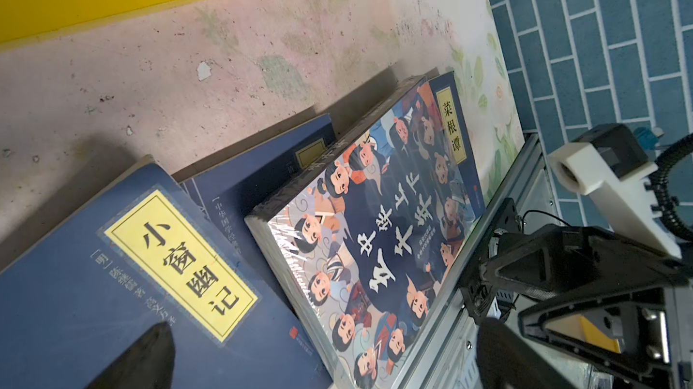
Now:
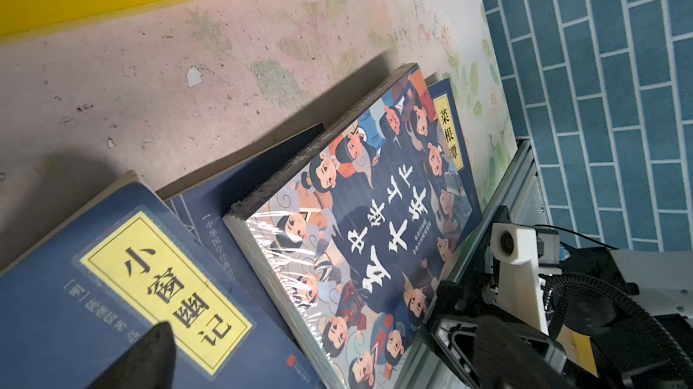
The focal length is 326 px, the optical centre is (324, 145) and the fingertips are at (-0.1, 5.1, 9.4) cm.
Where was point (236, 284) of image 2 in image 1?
[243, 259]
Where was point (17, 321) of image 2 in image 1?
[51, 284]
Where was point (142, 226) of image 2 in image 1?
[158, 203]
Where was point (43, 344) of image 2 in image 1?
[73, 305]
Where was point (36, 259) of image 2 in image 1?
[66, 230]
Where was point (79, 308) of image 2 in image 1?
[103, 274]
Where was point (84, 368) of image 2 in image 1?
[108, 328]
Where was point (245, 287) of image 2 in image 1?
[251, 263]
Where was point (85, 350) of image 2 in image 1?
[109, 312]
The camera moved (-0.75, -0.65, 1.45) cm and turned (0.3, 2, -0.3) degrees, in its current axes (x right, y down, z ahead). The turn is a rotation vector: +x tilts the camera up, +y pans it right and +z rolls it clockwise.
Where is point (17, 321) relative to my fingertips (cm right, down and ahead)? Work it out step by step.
Match in image 1: (51, 284)
Lens distortion: small
Without the rotation = (51, 284) rotated by (-0.3, -2, 0.3) degrees = (30, 289)
Parallax in y = 289 − 321 = -32 px
Pixels from centre = 289 − 145 = 144 px
Depth = (focal length × move down − pixels from centre × move ahead) / parallax = (326 × (-0.65) − 144 × 1.45) / (-32) = (-211.9 − 208.8) / (-32) = -420.7 / (-32) = 13.1 cm
Right of the camera ≈ -12.3 cm
Down from the camera ≈ 6.5 cm
Offset = (right, down, depth) − fingertips = (-12.3, 6.5, 13.1) − (-0.1, 5.1, 9.4) = (-12.2, 1.4, 3.7) cm
Is that point where the fingertips would close? no
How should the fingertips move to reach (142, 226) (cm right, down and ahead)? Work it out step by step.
Match in image 1: (158, 203)
Lens distortion: small, but non-square pixels can throw off triangulation
Depth ≈ 15.5 cm
Right of the camera ≈ -8.6 cm
Down from the camera ≈ 3.6 cm
Offset = (right, down, depth) − fingertips = (-8.6, 3.6, 15.5) − (-0.1, 5.1, 9.4) = (-8.5, -1.5, 6.1) cm
Is that point where the fingertips would close? no
